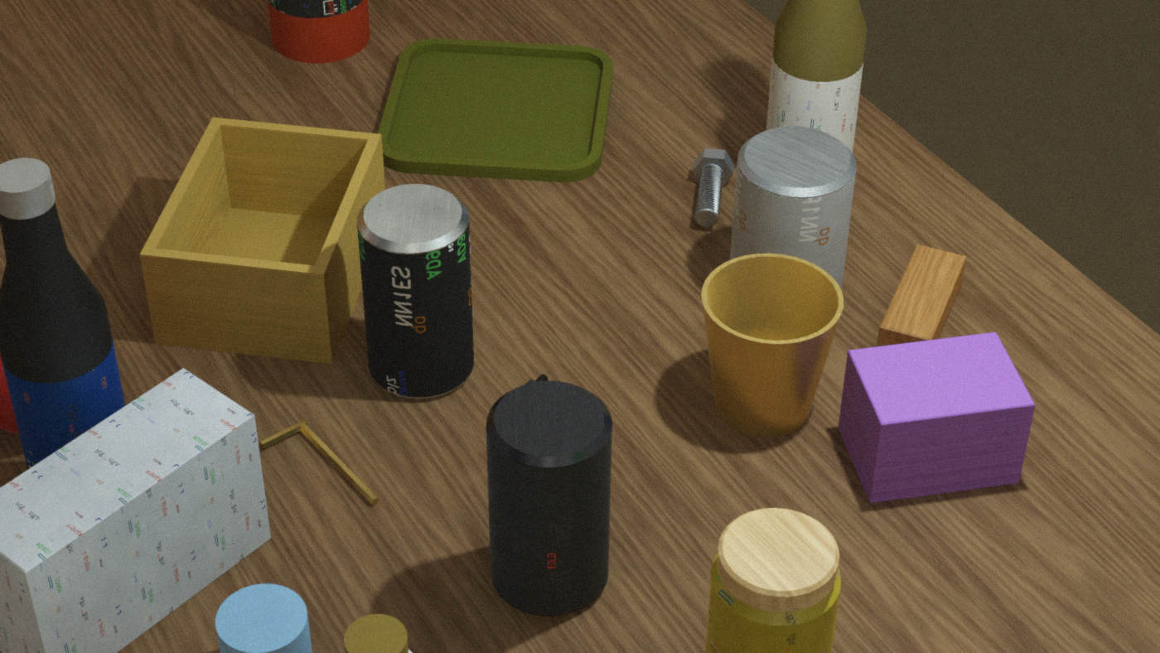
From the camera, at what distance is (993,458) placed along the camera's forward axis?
3.803ft

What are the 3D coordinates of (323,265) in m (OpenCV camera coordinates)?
(-0.156, -0.037, 1.213)

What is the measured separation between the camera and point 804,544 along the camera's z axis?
3.209 feet

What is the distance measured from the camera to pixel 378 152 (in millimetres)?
1316

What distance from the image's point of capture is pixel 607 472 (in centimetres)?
105.0

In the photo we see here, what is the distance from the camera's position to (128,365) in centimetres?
125.1

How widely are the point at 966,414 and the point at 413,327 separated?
0.328 m

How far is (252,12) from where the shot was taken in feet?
5.154

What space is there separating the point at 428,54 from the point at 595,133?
17.0 cm

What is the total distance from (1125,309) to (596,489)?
1.457 feet

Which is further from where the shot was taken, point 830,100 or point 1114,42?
point 1114,42

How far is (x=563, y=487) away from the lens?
1.028 m

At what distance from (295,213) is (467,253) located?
8.91 inches

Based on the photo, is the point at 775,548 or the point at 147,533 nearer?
the point at 775,548

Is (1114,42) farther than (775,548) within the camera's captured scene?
Yes

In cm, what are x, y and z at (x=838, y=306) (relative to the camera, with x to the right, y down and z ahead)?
(15.2, -1.2, 116.8)

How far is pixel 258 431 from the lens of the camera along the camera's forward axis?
3.960 ft
